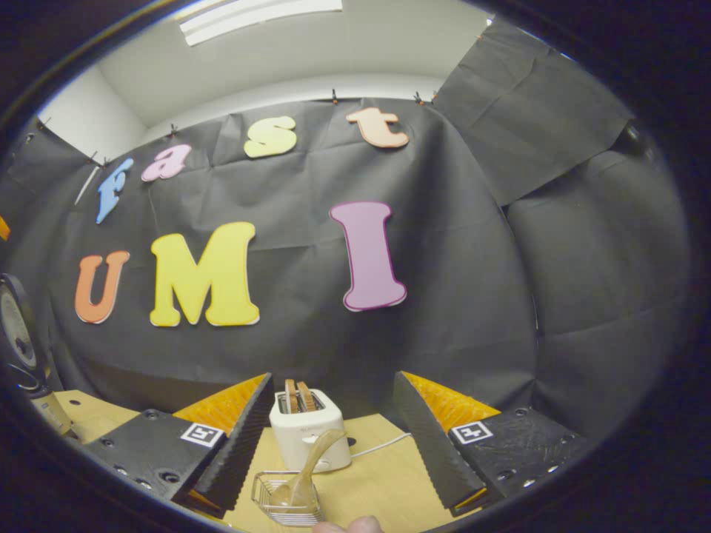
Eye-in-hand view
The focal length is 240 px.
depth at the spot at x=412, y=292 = 579 millimetres
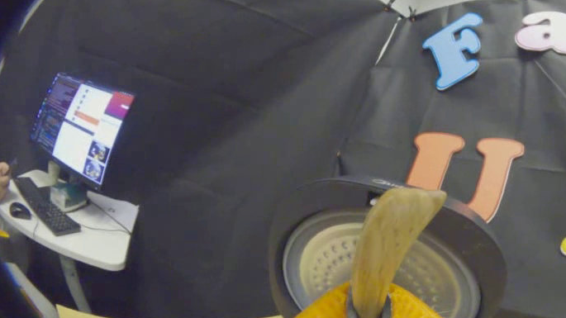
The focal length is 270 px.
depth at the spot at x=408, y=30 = 1064 millimetres
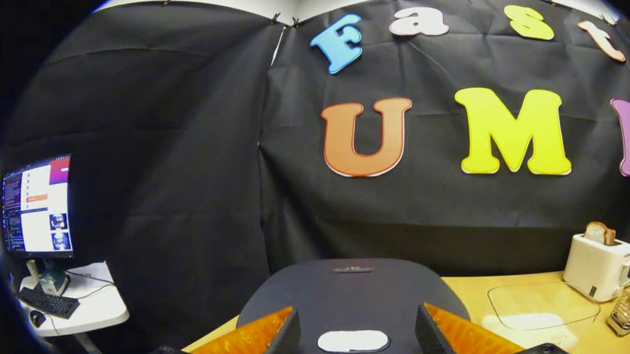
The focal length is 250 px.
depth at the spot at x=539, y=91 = 398 millimetres
